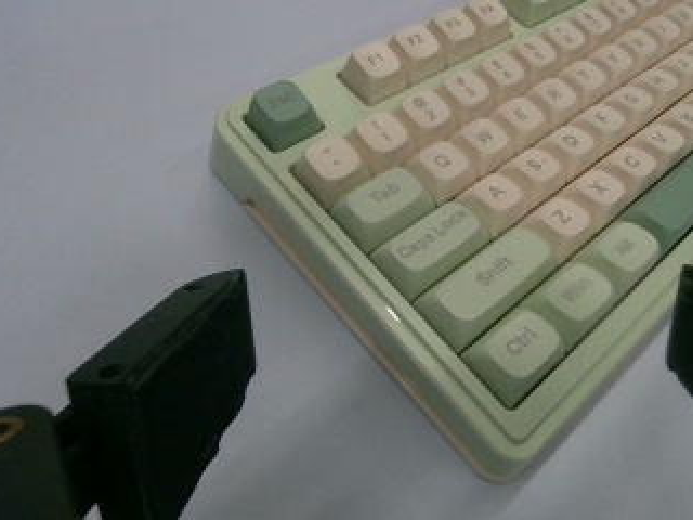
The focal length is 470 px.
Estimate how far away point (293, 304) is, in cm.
15.1
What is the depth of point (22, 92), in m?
0.20
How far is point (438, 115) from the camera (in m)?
0.15
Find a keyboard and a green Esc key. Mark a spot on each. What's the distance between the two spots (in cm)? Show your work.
Keyboard: pixel (490, 174), depth ≈ 15.5 cm
Green Esc key: pixel (282, 120), depth ≈ 14.4 cm
Offset across the image ≈ 6.7 cm
Depth offset = 15.5 - 14.4 = 1.1 cm
Straight-line distance = sqrt(offset across the image^2 + depth offset^2) = sqrt(6.7^2 + 1.1^2) = 6.8 cm
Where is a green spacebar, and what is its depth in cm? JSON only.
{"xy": [668, 211], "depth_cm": 14.7}
